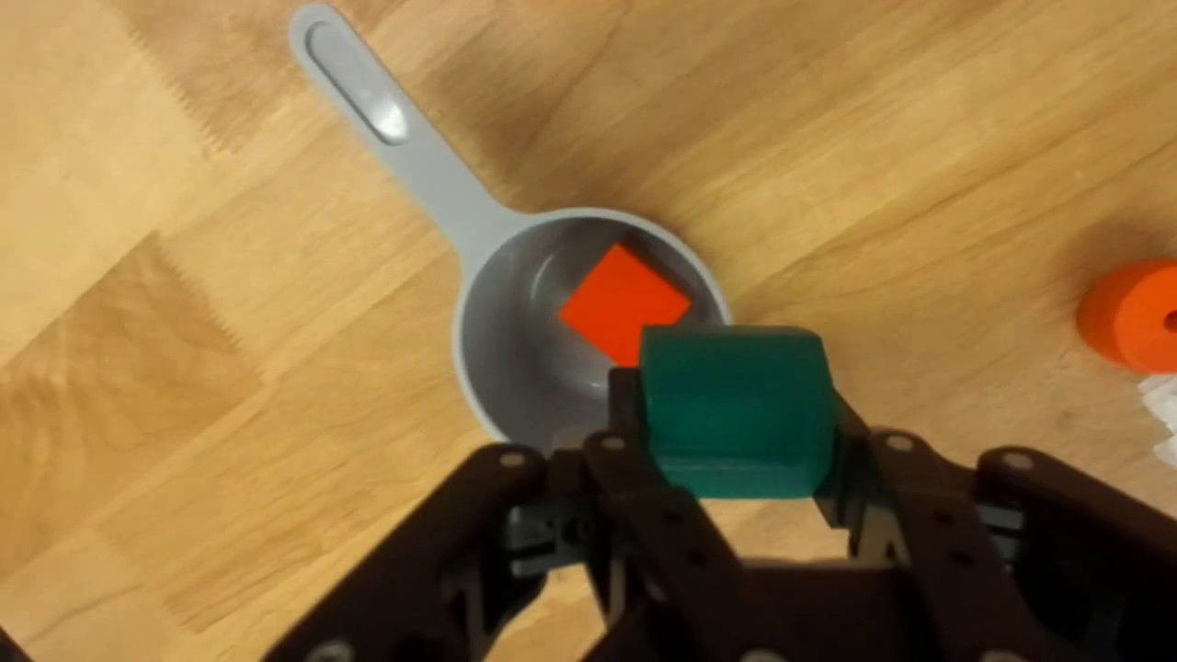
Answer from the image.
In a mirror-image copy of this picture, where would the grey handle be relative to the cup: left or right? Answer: Right
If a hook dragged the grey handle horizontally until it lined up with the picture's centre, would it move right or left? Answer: Right
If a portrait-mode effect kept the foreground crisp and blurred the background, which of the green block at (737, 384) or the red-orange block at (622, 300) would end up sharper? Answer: The green block
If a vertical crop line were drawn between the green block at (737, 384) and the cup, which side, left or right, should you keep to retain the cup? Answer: Left
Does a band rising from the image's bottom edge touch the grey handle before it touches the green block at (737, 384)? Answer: No
